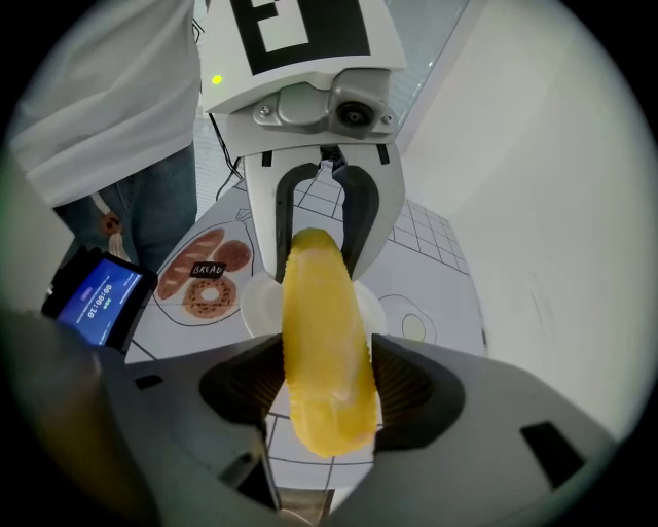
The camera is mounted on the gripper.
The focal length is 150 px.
**Question:** How much extra depth does point [254, 271] have over point [276, 146], in millimeters? Roughly is fine. Number only.
**Answer:** 108

**Question:** How much extra depth does point [466, 256] have over point [248, 174], in millimeters? Roughly is fine. Number only.
**Answer:** 270

**Question:** How much extra depth does point [316, 192] have over point [328, 262], in millimeters? Roughly is fine. Number only.
**Answer:** 200

**Question:** How far is point [330, 222] from me, looking through this camera, in millimeters? Roughly is fine. Number only.
**Answer:** 268

